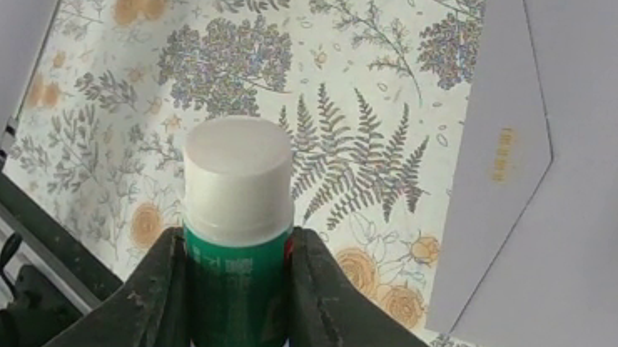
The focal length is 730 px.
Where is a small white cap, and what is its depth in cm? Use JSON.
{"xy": [239, 145], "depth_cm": 11.8}
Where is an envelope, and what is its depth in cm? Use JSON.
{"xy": [583, 27], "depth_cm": 40.0}
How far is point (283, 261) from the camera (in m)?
0.126
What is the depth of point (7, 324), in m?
0.603
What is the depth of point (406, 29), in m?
0.479
